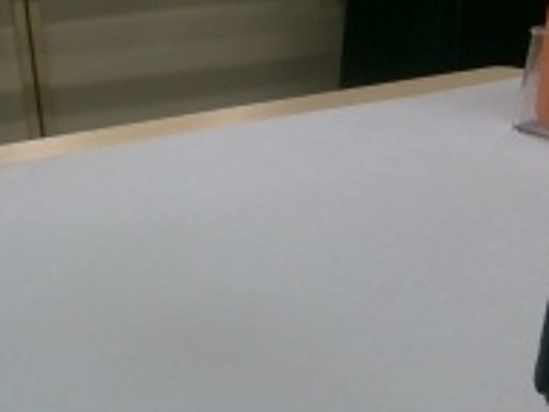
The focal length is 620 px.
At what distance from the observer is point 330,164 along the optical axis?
1.376 ft

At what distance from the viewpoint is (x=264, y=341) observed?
25.1cm

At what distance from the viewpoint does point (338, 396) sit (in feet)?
0.744

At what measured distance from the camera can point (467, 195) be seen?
15.25 inches

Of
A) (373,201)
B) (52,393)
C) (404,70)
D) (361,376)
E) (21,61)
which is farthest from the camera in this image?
(404,70)

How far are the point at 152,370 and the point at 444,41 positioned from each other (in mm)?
1424

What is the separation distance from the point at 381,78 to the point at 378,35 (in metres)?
0.110

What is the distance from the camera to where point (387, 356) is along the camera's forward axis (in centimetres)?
24.9

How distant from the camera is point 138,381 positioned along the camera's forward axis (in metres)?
0.224

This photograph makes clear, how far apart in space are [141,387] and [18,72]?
4.457 ft

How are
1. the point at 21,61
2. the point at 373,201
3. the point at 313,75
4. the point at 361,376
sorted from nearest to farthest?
the point at 361,376 → the point at 373,201 → the point at 21,61 → the point at 313,75

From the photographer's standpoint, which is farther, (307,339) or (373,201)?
(373,201)

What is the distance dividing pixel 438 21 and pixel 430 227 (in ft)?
4.167

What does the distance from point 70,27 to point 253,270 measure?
132.8 cm

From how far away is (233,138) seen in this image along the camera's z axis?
45.4 centimetres

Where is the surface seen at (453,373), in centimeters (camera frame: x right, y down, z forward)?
(6.6, 6.4, 24.2)

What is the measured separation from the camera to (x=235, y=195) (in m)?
0.371

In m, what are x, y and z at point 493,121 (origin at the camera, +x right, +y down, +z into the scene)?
(0.166, -0.064, 0.510)

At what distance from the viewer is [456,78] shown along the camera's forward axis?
0.714 m

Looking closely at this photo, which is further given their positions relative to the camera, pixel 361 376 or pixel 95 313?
pixel 95 313

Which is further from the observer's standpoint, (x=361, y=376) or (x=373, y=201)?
(x=373, y=201)

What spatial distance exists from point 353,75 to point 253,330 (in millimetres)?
1389

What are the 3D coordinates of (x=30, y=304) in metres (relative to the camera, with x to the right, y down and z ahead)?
(-0.108, 0.044, 0.261)
